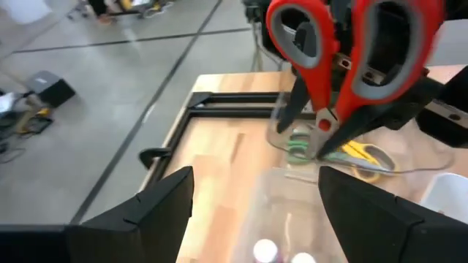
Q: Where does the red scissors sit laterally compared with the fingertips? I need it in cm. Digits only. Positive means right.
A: 6.4
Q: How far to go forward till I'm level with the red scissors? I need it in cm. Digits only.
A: 4.4
